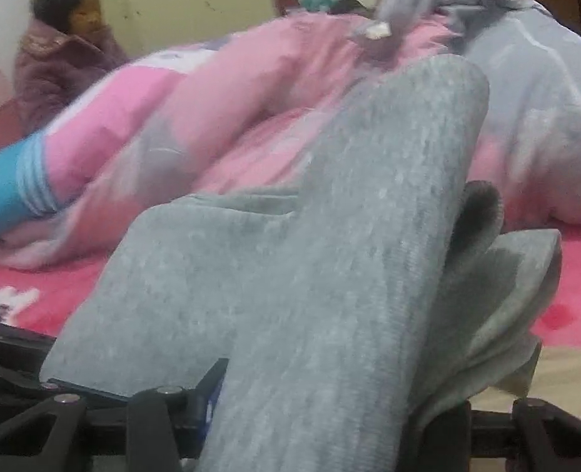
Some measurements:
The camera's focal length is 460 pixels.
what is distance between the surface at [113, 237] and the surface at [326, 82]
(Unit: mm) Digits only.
514

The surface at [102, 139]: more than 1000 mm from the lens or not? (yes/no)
No

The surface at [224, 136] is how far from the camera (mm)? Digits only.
841

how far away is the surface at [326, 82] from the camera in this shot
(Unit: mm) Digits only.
841

